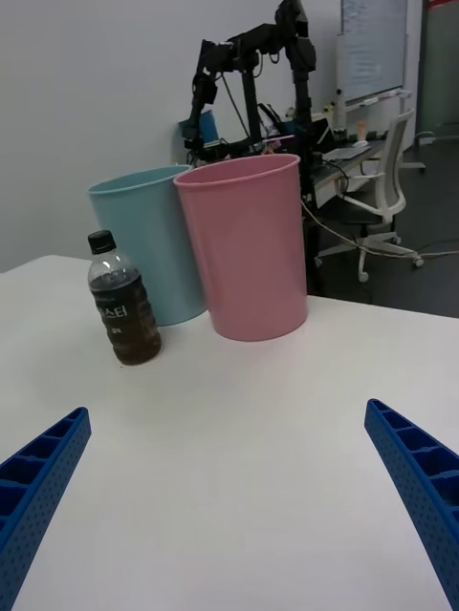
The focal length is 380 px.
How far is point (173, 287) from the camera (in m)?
0.577
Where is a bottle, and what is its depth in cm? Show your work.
Position in the image: (121, 300)
Edges: (95, 232), (146, 361)
Apparent size = sqrt((146 - 95)^2 + (361 - 232)^2) = 139 px
Physical size ≈ 18.5 cm
Distance from the camera = focal length * physical size / apparent size = 380 * 18.5 / 139 = 50.6 cm
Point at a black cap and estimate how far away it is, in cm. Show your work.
Position in the image: (104, 241)
Edges: (90, 245), (113, 238)
Apparent size = sqrt((113 - 90)^2 + (245 - 238)^2) = 24 px
Physical size ≈ 2.9 cm
Distance from the camera = focal length * physical size / apparent size = 380 * 2.9 / 24 = 45.9 cm
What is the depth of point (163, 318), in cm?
60.0
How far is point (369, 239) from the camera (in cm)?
254.1
